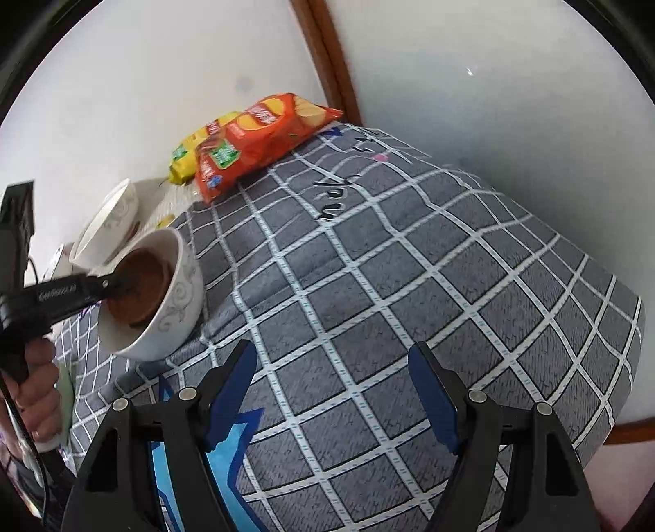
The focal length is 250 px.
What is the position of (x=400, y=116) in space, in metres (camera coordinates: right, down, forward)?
(0.122, -0.291, 0.373)

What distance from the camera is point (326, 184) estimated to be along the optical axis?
23.7 centimetres

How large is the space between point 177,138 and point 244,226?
1.188 feet

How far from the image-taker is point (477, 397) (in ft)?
0.22

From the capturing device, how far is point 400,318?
0.15m

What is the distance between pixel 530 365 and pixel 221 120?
516 millimetres

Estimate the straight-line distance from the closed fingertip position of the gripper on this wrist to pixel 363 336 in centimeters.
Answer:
3.1

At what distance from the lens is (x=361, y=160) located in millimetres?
237

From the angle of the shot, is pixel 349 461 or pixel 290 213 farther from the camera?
pixel 290 213

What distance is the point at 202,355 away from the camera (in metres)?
0.18

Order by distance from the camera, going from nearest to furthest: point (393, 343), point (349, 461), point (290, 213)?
1. point (349, 461)
2. point (393, 343)
3. point (290, 213)

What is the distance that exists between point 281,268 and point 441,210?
133mm

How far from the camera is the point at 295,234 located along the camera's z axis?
0.639 ft

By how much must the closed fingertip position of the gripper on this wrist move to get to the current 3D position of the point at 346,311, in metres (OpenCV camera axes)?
(0.008, -0.015, 0.037)

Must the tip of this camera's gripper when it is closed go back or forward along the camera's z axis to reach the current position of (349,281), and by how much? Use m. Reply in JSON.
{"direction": "forward", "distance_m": 0.049}

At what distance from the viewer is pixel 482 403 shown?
6.4 cm

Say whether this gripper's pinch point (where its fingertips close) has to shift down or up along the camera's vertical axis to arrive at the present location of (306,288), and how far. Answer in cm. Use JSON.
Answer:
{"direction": "up", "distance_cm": 3.0}

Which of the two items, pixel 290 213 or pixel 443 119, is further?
pixel 443 119

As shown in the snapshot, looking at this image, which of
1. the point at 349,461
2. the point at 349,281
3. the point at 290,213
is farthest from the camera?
the point at 290,213

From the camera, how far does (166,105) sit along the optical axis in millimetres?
323

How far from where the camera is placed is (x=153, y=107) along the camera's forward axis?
30.8cm

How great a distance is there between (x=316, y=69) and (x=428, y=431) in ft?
2.03

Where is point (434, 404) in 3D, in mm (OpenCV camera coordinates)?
(36, 45, 77)

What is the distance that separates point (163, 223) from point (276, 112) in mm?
216

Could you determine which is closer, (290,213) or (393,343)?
(393,343)

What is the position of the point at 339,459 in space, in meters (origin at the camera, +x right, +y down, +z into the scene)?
(0.004, 0.103, 0.117)

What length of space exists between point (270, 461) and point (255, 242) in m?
0.18
